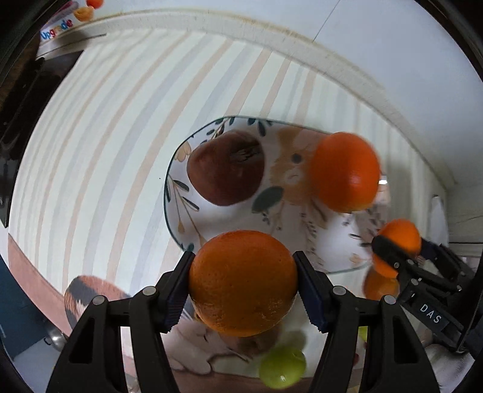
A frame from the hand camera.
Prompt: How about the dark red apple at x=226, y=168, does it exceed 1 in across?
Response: yep

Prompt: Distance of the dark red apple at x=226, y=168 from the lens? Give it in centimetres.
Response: 12.4 cm

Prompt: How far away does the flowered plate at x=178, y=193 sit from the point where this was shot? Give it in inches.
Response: 6.4 in

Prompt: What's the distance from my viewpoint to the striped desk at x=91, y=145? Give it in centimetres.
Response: 16.9 cm

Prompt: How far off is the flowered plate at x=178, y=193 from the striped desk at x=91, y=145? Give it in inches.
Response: 5.9 in

